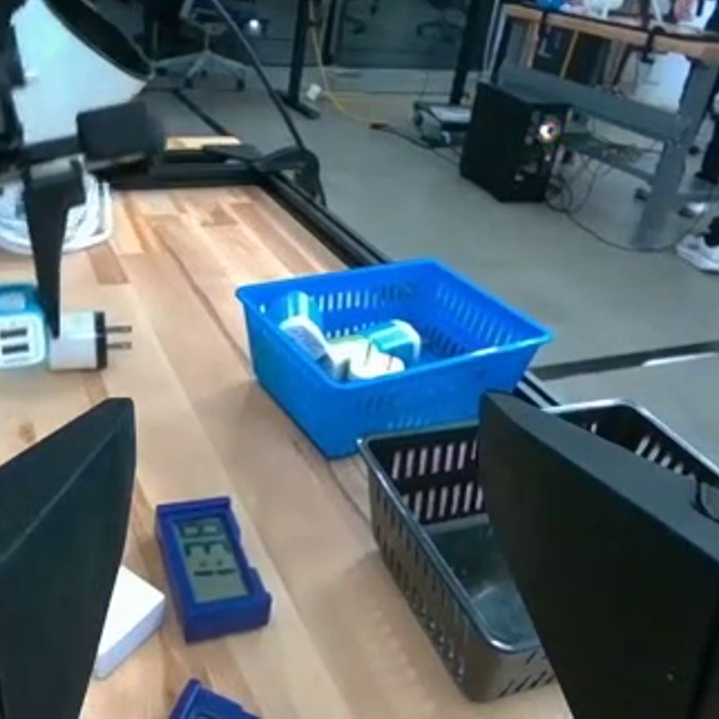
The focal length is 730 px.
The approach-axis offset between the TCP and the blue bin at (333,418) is 233 millimeters.
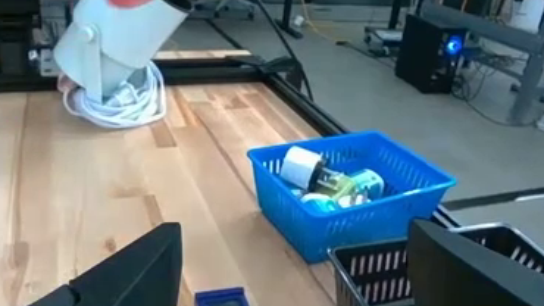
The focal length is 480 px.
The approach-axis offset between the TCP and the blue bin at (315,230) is 230 millimeters.
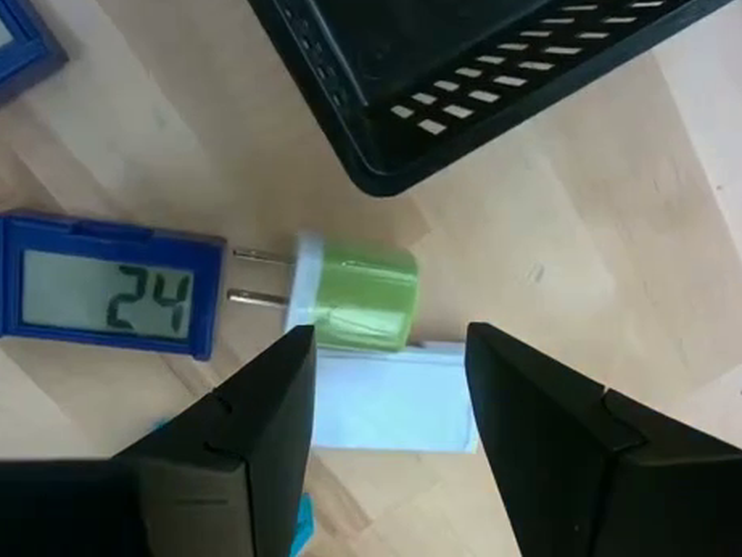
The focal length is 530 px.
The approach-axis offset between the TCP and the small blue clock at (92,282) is 45 millimeters.
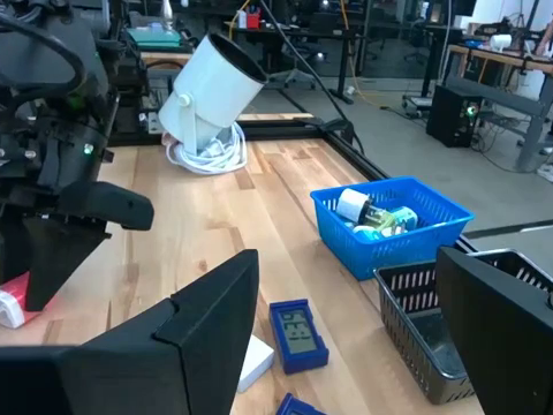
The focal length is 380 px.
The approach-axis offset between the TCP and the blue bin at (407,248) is 247 millimeters.
